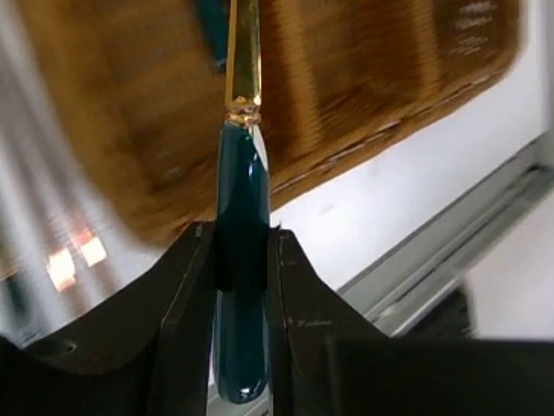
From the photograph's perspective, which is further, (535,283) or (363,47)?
(535,283)

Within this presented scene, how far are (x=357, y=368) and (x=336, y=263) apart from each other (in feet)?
1.21

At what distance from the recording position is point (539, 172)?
0.59m

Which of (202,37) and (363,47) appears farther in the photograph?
(363,47)

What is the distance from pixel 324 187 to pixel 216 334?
0.25 metres

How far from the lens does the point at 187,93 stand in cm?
28.6

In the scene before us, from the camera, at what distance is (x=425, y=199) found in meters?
0.45

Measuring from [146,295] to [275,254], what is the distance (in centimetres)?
3.2

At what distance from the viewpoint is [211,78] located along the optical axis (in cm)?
29.2

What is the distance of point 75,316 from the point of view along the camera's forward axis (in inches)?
11.16

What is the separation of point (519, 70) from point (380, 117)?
0.825ft

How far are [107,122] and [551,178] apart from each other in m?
0.50

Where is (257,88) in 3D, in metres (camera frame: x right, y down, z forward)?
(-0.004, -0.026, 0.127)

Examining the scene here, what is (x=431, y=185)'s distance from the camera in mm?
453

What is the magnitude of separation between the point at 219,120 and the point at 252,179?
0.584 ft

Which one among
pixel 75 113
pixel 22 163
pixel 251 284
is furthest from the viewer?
pixel 22 163

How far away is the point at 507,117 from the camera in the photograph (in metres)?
0.51

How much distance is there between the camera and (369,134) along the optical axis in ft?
1.00

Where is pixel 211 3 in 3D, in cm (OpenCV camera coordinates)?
(-3.2, -9.9, 28.3)

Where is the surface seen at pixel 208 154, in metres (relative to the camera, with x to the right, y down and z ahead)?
(-0.035, -0.027, 0.300)

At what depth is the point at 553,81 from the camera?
1.814ft

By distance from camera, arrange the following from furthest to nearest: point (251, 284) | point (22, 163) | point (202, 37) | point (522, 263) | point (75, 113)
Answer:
point (522, 263)
point (202, 37)
point (22, 163)
point (75, 113)
point (251, 284)
